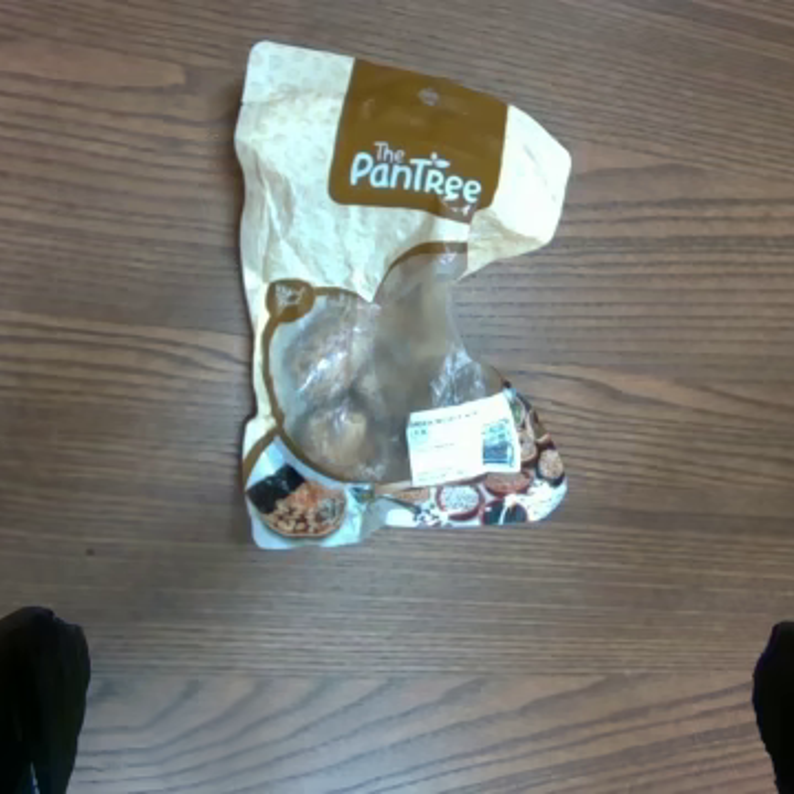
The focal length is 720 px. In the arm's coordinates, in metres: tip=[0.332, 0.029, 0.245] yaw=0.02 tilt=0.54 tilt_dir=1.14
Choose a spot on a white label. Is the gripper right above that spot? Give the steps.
White label: pixel (462, 437)
Where the gripper would land: (278, 487)
Gap right in the picture ≈ 0.074 m
Gap up in the picture ≈ 0.024 m
Picture right, in the arm's axes = (cos(yaw), sin(yaw)) = (cos(0.02), sin(0.02)) = (1.000, 0.020)
Picture up, in the arm's axes = (-sin(yaw), cos(yaw)) = (-0.020, 1.000)
Move = gap right × picture right + gap up × picture up = 0.074 × (1.000, 0.020) + 0.024 × (-0.020, 1.000) = (0.074, 0.025) m
Goal = tip + move = (0.332, 0.029) + (0.074, 0.025) = (0.406, 0.054) m
Distance to move = √(0.074² + 0.025²) = 0.078 m
Lined up (within 0.02 m)? 0.078 ≥ 0.02, so no
